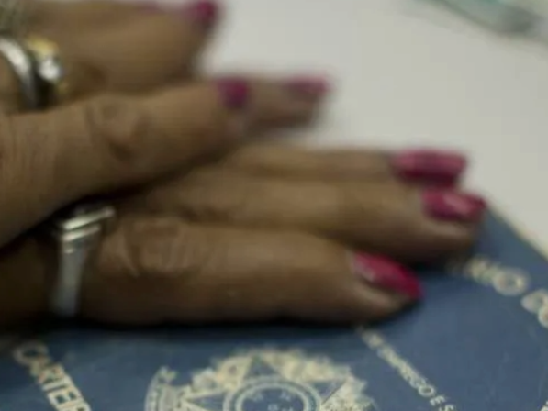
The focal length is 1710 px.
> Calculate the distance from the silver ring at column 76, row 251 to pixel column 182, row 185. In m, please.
Approximately 0.031m
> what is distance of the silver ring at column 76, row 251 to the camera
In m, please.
Approximately 0.294m
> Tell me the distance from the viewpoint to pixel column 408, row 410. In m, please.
Approximately 0.276m
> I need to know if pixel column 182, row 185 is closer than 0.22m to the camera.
No
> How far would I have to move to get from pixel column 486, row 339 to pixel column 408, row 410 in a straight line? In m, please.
Approximately 0.022m
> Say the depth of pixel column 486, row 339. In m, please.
Approximately 0.288m
